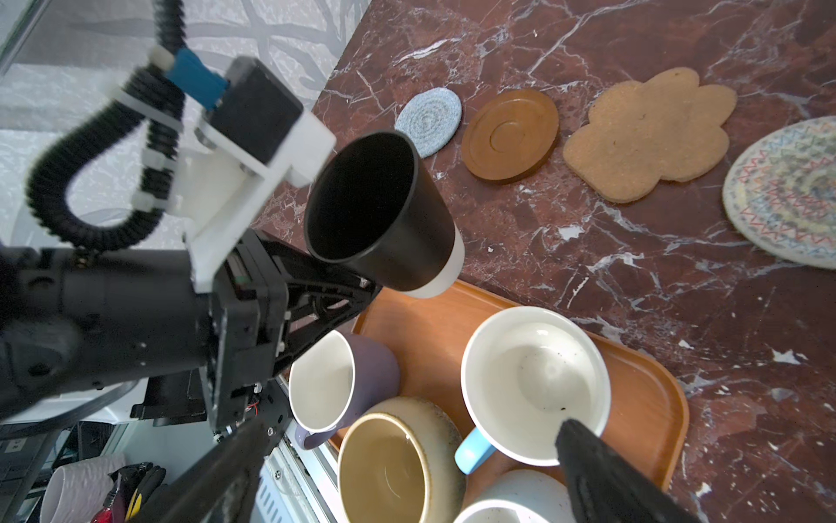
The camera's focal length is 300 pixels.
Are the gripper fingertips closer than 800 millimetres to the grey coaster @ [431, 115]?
yes

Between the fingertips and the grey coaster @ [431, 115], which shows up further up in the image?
the grey coaster @ [431, 115]

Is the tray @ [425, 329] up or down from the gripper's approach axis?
down

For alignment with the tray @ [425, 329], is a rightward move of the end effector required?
yes

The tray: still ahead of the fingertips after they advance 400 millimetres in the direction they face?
no

